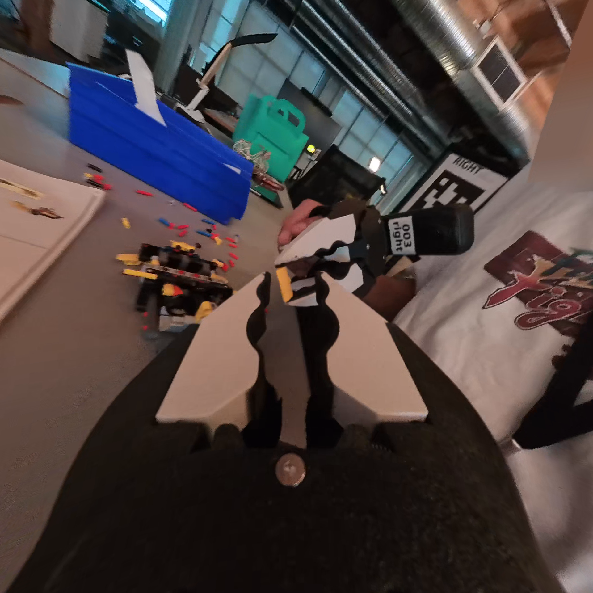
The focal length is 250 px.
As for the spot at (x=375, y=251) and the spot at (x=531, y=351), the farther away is the spot at (x=375, y=251).
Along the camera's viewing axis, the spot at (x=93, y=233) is 11in out.
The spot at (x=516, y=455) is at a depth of 7in.
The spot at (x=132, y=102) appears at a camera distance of 20in.
